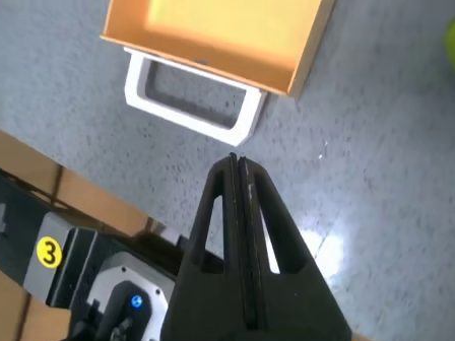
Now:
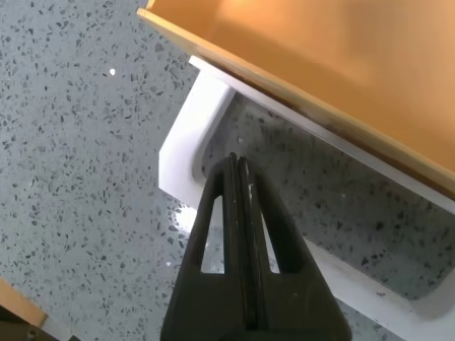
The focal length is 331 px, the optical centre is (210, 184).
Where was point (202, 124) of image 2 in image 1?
[136, 73]
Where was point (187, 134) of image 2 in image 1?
[132, 78]
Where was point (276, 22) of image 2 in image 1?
[165, 26]
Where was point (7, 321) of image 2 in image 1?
[88, 218]
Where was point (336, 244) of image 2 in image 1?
[210, 117]
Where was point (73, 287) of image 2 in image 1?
[109, 170]
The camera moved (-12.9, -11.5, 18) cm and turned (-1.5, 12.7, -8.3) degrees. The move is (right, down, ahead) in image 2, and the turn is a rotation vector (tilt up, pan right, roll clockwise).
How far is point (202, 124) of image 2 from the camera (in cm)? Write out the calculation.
Same point in image 1: (136, 73)
Lens distortion: small
With the camera's turn undone = (136, 73) rotated by (1.5, -12.7, 8.3) degrees = (72, 39)
Parallax in x = 72 - 202 = -130 px
Pixels from centre = 72 - 210 = -138 px
Depth = (focal length × move right - pixels from centre × move ahead) / parallax = (331 × (-12.9) - (-138) × 18) / (-130) = (-4269.9 - (-2484)) / (-130) = -1785.9 / (-130) = 13.7 cm
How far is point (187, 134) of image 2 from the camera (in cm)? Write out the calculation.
Same point in image 1: (132, 78)
Lens distortion: small
With the camera's turn undone = (132, 78) rotated by (1.5, -12.7, 8.3) degrees = (67, 43)
Parallax in x = 67 - 187 = -120 px
Pixels from centre = 67 - 210 = -143 px
Depth = (focal length × move right - pixels from centre × move ahead) / parallax = (331 × (-12.9) - (-143) × 18) / (-120) = (-4269.9 - (-2574)) / (-120) = -1695.9 / (-120) = 14.1 cm
